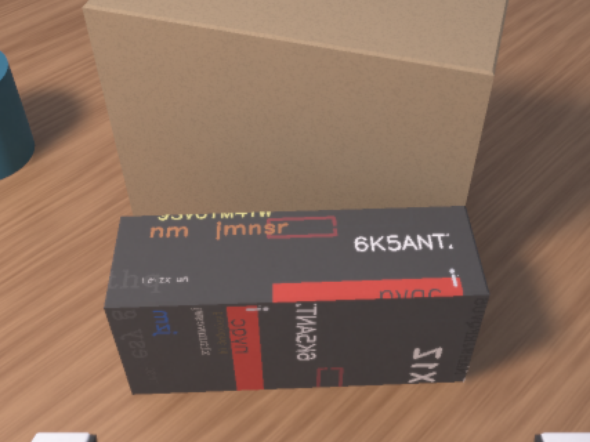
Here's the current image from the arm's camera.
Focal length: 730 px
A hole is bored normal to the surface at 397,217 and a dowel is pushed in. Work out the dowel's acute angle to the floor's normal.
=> 0°
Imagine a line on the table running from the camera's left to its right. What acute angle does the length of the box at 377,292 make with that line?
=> 2°
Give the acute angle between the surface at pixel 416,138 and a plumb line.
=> 0°
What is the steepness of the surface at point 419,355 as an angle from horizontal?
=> 90°
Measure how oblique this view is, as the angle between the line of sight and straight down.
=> 43°
